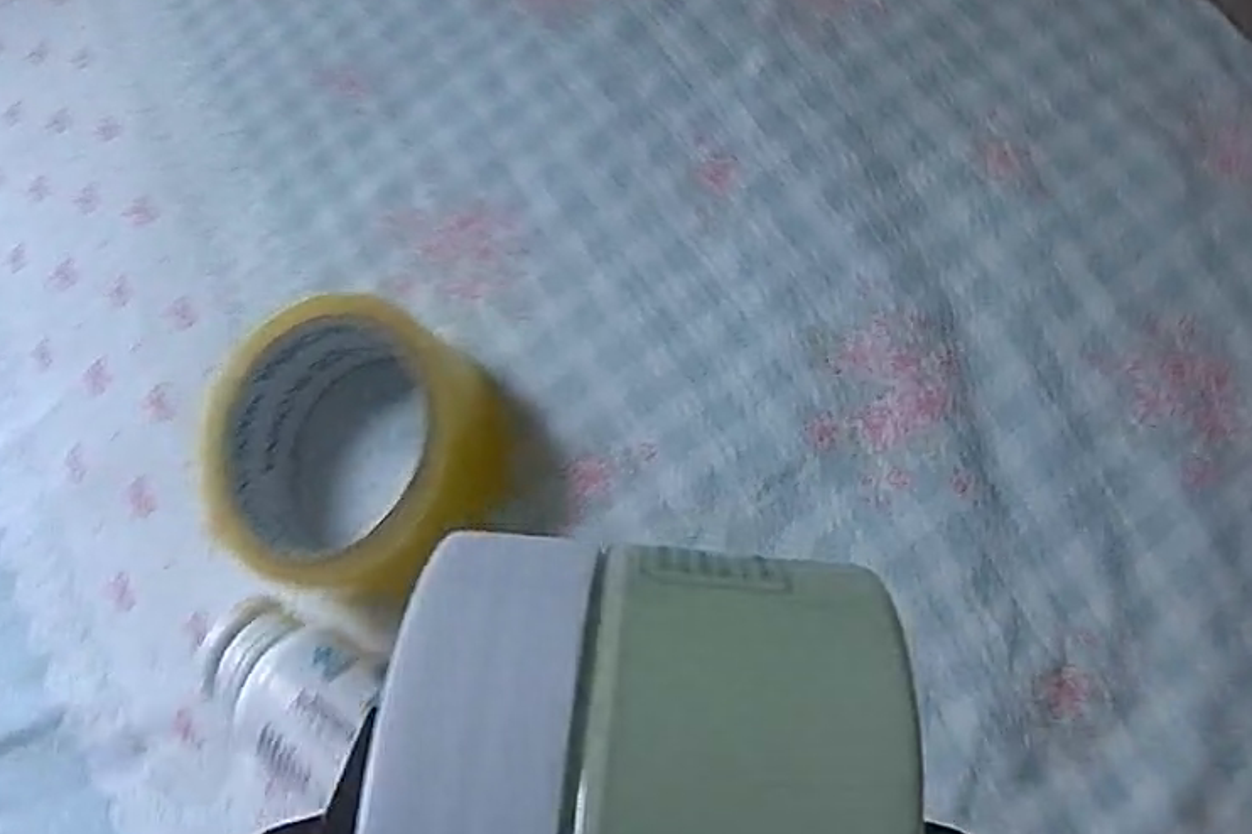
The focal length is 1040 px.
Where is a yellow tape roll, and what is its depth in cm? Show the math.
Position in the image: (326, 363)
Endpoints: (260, 572), (434, 336)
Size in pixels = √((434 − 260)² + (572 − 336)²) = 293 px
Real size ≈ 9.8 cm
Depth = focal length × real size ÷ size in pixels = 1040 × 9.8 ÷ 293 = 34.8 cm
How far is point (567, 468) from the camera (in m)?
0.349
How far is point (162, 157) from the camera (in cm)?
43.0
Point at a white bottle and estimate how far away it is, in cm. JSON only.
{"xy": [297, 691], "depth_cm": 31.6}
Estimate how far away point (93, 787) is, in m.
0.376
